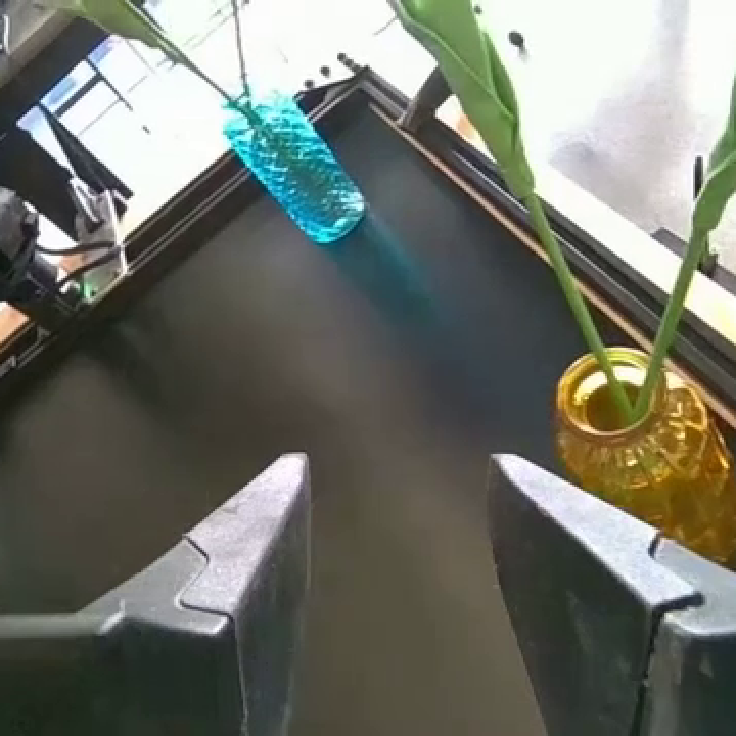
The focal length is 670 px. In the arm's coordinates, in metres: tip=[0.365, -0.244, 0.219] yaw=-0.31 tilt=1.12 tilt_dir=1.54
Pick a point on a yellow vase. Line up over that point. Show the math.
Yellow vase: pixel (649, 454)
Going straight down, the gripper lands at: (655, 728)
Offset right in the picture ~ 0.033 m
Offset up in the picture ~ 0.064 m
Picture right, in the arm's axes = (cos(yaw), sin(yaw)) = (cos(-0.31), sin(-0.31)) = (0.952, -0.305)
Picture up, in the arm's axes = (-sin(yaw), cos(yaw)) = (0.305, 0.952)
Move = offset right * picture right + offset up * picture up = 0.033 * (0.952, -0.305) + 0.064 * (0.305, 0.952) = (0.051, 0.051) m
New position = tip + move = (0.365, -0.244) + (0.051, 0.051) = (0.416, -0.193) m
Length of the move = sqrt(0.051**2 + 0.051**2) = 0.072 m
Lined up to begin with (within 0.02 m)? 0.072 >= 0.02, so no
